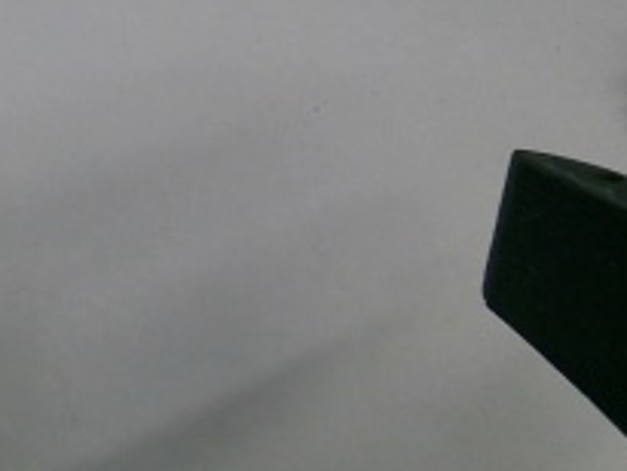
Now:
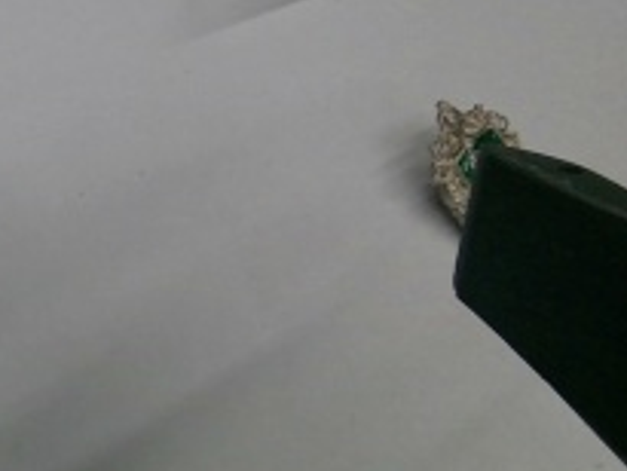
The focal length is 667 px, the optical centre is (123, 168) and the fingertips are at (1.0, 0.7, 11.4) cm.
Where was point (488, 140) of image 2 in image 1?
out of view
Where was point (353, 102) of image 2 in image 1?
[586, 42]
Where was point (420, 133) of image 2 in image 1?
out of view
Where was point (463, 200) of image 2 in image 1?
out of view
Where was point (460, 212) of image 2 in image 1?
out of view
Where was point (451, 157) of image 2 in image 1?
out of view
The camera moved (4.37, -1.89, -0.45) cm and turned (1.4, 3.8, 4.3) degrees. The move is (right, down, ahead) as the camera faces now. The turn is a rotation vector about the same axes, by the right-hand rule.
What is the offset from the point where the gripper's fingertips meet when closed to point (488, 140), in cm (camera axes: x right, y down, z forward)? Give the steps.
Match in image 1: out of view, so can't triangulate
Estimated depth ~ 17.2 cm
Right of the camera = (x - centre x) * depth / focal length = (488 - 123) * 17.2 / 667 = 9.4 cm
Down from the camera = (y - centre y) * depth / focal length = (140 - 168) * 17.2 / 667 = -0.7 cm
From the fingertips = (right, down, depth) - fingertips = (9.4, -0.7, 17.2) - (1.0, 0.7, 11.4) = (8.4, -1.4, 5.8) cm
Between the fingers? no
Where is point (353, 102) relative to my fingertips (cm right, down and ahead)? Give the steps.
Match in image 1: (586, 42)
Lens distortion: small
With the camera's turn undone = (586, 42) rotated by (-1.4, -3.8, -4.3) degrees = (512, 33)
Parallax in x = 512 - 353 = 159 px
Pixels from centre = 512 - 123 = 389 px
Depth = (focal length * move right - pixels from centre * move ahead) / parallax = (667 * 4.37 - 389 * (-0.45)) / 159 = (2914.79 - (-175.05)) / 159 = 3089.84 / 159 = 19.4 cm
Right of the camera = (x - centre x) * depth / focal length = (353 - 123) * 19.4 / 667 = 6.7 cm
Down from the camera = (y - centre y) * depth / focal length = (102 - 168) * 19.4 / 667 = -1.9 cm
From the fingertips = (right, down, depth) - fingertips = (6.7, -1.9, 19.4) - (1.0, 0.7, 11.4) = (5.7, -2.6, 8.0) cm
Between the fingers? no
